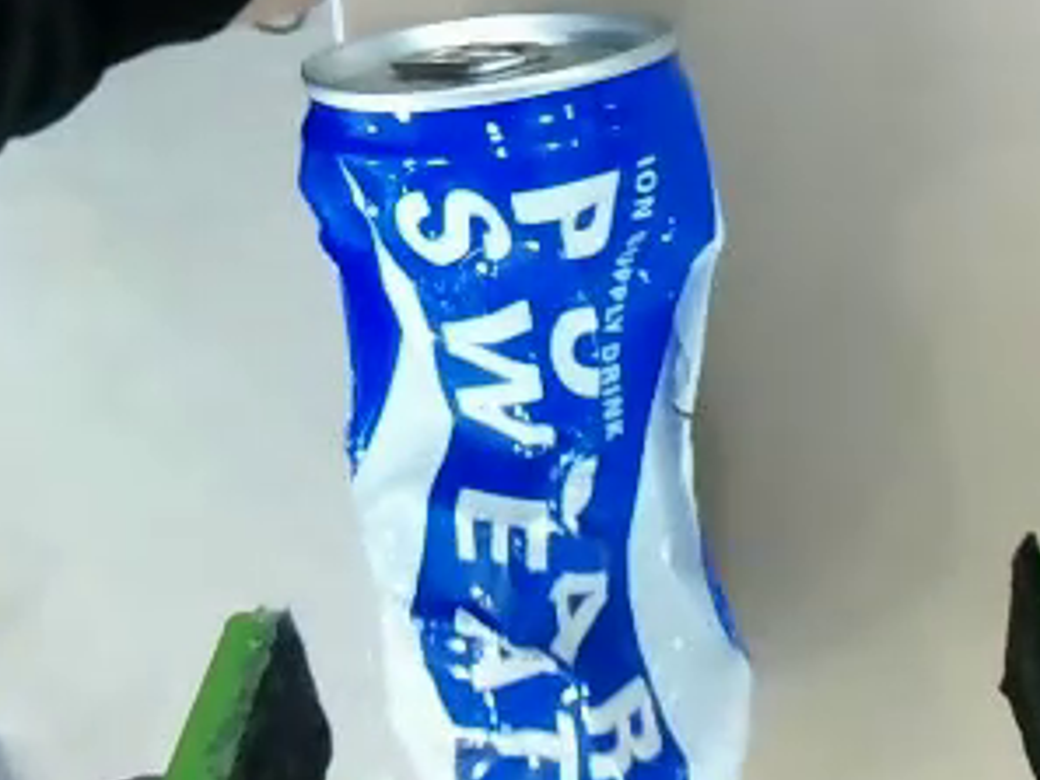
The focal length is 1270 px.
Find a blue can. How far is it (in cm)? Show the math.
Pixel: (530, 435)
Edge pixels: (350, 481), (691, 423)
Span in pixels = sqrt((691 - 350)^2 + (481 - 423)^2) = 346 px
Physical span ≈ 4.8 cm
Distance = focal length * physical span / span in pixels = 1270 * 4.8 / 346 = 17.6 cm
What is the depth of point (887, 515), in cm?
20.6
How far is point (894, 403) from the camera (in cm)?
19.9
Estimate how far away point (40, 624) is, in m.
1.430
